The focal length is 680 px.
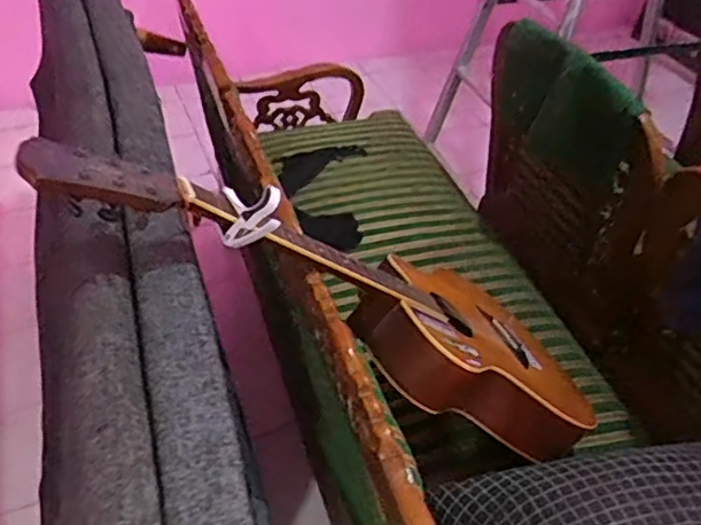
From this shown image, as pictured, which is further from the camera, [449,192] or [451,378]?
[449,192]

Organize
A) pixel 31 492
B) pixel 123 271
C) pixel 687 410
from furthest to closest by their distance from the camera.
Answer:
1. pixel 31 492
2. pixel 687 410
3. pixel 123 271

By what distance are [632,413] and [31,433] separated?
1.359m

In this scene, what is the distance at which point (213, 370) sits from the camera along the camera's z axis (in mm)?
663

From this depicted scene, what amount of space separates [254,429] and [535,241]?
122.3 cm

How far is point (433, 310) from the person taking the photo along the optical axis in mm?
1010

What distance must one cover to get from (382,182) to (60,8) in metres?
0.851

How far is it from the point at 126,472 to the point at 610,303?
1361mm

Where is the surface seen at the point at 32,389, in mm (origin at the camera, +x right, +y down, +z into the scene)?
(-833, 332, 1735)

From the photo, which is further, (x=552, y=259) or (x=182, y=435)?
(x=552, y=259)

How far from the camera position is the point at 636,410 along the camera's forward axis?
1300 mm

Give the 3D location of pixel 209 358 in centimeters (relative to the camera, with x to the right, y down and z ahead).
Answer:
(-14.2, 9.6, 67.2)

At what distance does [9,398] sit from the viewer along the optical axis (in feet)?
5.734

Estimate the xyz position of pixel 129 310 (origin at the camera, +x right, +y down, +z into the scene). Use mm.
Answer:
(-232, 50, 699)

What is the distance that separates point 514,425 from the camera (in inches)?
41.34

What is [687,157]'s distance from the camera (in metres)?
2.121

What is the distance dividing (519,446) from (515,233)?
2.951 ft

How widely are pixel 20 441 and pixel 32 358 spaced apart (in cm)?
29.3

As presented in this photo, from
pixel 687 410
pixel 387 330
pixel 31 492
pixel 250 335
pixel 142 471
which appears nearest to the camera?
pixel 142 471

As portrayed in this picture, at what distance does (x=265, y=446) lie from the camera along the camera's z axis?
7.703 feet

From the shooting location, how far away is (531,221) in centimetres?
177.1

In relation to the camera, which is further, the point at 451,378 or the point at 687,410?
the point at 687,410

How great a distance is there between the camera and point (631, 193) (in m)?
1.398
